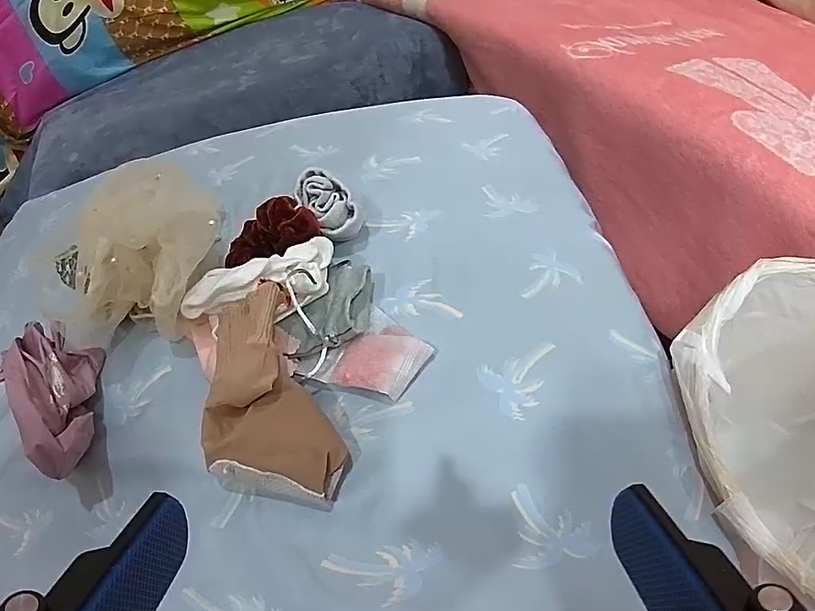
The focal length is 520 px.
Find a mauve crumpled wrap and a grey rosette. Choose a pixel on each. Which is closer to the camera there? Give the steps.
Mauve crumpled wrap: pixel (50, 391), depth ≈ 27.4 cm
Grey rosette: pixel (328, 204), depth ≈ 35.6 cm
Depths: 27.4 < 35.6
Answer: mauve crumpled wrap
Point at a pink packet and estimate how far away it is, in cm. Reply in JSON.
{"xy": [381, 364], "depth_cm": 29.6}
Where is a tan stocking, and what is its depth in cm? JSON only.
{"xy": [261, 417], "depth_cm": 26.0}
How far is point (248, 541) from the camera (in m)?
0.253
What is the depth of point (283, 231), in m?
0.345
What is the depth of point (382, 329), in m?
0.327
